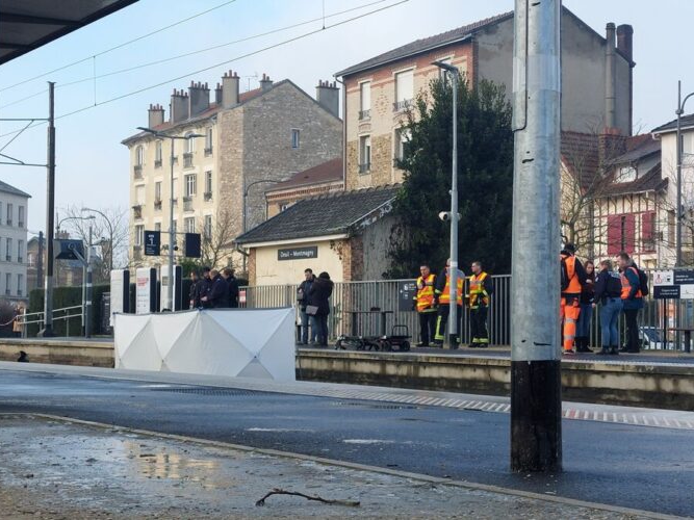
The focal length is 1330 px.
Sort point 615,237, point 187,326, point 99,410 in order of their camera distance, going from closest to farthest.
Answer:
point 99,410 < point 187,326 < point 615,237

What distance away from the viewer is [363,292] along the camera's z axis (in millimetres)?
37476

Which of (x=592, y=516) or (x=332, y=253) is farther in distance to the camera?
(x=332, y=253)

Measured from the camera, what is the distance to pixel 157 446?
9697 mm

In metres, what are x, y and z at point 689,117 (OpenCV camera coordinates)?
(17.01, -7.11, 66.43)

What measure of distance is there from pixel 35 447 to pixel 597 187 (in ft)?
158

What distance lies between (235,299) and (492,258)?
16.2 metres

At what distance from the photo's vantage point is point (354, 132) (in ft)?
228

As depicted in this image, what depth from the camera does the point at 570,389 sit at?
19661 mm

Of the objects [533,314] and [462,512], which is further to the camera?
[533,314]

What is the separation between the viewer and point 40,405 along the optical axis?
13.9 meters

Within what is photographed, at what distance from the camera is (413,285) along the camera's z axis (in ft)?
116

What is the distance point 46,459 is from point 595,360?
1344cm

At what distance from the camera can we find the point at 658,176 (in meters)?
67.4

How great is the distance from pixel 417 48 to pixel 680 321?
131ft

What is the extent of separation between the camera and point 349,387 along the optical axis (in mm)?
19689

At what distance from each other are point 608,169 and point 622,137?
7840 millimetres

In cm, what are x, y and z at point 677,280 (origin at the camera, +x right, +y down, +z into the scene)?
(693, 42, 2800)

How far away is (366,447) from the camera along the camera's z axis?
1026cm

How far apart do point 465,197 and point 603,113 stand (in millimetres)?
24041

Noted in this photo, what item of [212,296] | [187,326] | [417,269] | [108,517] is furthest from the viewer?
[417,269]

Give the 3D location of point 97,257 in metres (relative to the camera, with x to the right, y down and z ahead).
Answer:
(-9.23, -0.10, 49.22)

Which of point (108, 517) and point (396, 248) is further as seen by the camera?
point (396, 248)
